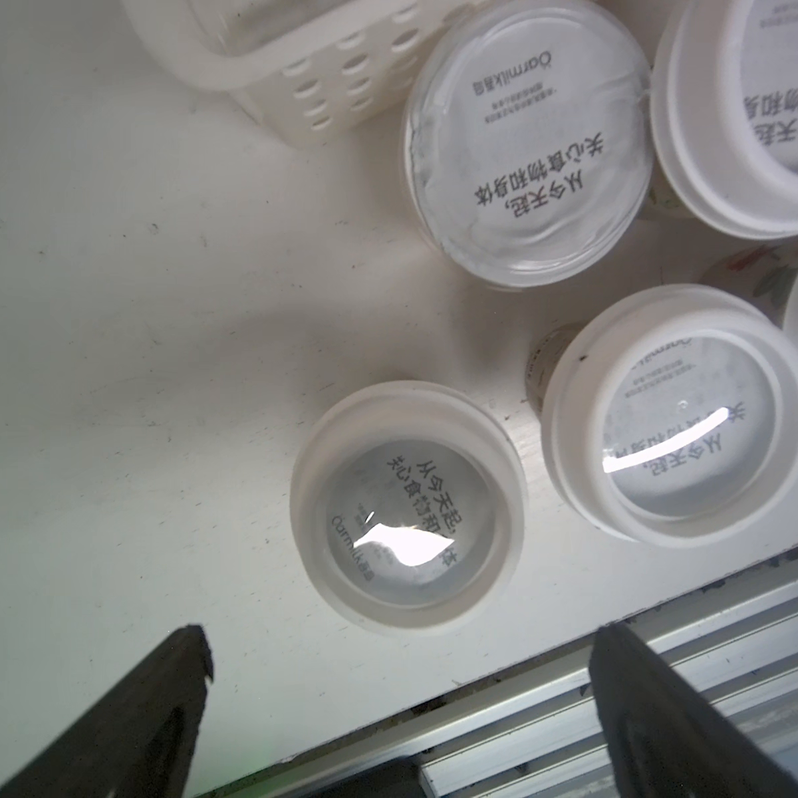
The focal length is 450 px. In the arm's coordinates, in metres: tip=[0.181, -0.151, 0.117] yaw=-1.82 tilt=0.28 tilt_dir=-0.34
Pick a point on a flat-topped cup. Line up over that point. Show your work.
Flat-topped cup: pixel (526, 157)
Where the gripper would land: (400, 555)
Error right in the image ≈ 0.037 m
Error up in the image ≈ 0.106 m
Image right, in the arm's axes = (cos(yaw), sin(yaw)) = (cos(-1.82), sin(-1.82)) = (-0.247, -0.969)
Image up, in the arm's axes = (-sin(yaw), cos(yaw)) = (0.969, -0.247)
Move = error right × image right + error up × image up = 0.037 × (-0.247, -0.969) + 0.106 × (0.969, -0.247) = (0.094, -0.062) m
Target = tip + move = (0.181, -0.151) + (0.094, -0.062) = (0.275, -0.213) m
Length of the move = √(0.094² + (-0.062)²) = 0.113 m
Lined up already (within 0.02 m)? 0.113 ≥ 0.02, so no
